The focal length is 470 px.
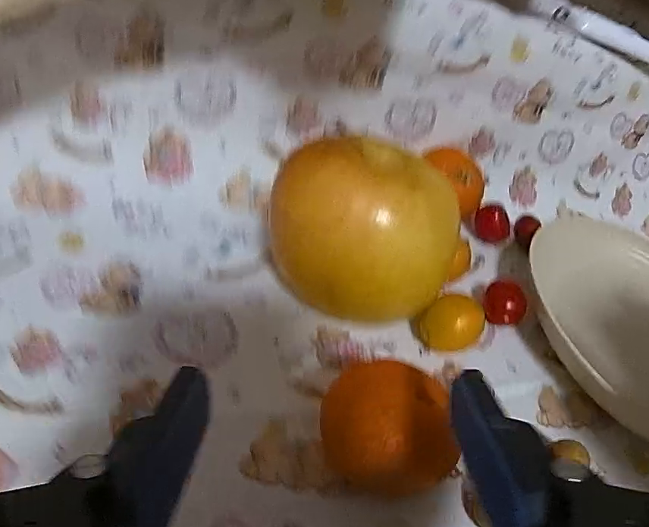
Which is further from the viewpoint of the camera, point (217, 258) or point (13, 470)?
point (217, 258)

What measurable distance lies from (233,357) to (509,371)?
131 millimetres

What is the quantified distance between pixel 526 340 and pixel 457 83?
0.553ft

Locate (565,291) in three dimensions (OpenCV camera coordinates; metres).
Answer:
(0.149, 0.018, 0.260)

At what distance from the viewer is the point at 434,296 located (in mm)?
208

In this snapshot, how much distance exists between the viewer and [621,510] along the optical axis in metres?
0.061

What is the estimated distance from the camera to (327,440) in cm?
14.2

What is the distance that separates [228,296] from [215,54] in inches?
5.30

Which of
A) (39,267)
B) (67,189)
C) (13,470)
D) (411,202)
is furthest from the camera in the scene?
(67,189)

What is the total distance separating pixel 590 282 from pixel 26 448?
0.320m

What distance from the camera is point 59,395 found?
157 millimetres

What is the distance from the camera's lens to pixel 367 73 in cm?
26.5

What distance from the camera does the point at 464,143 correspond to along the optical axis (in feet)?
1.026

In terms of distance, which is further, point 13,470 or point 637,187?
point 637,187

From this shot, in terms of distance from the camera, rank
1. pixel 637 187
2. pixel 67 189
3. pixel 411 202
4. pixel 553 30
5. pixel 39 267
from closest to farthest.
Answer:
pixel 411 202 → pixel 39 267 → pixel 67 189 → pixel 553 30 → pixel 637 187

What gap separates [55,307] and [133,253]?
0.053 m

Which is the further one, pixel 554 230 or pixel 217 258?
pixel 554 230

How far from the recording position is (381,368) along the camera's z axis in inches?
5.99

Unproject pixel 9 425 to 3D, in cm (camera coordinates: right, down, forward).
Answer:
(-12.0, 6.2, 14.0)

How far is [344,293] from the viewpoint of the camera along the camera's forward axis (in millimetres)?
191

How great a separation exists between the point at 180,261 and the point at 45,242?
0.259 feet

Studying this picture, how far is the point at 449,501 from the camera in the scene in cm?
15.3

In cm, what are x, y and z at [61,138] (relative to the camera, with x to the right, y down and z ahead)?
(-15.8, -7.5, 24.1)
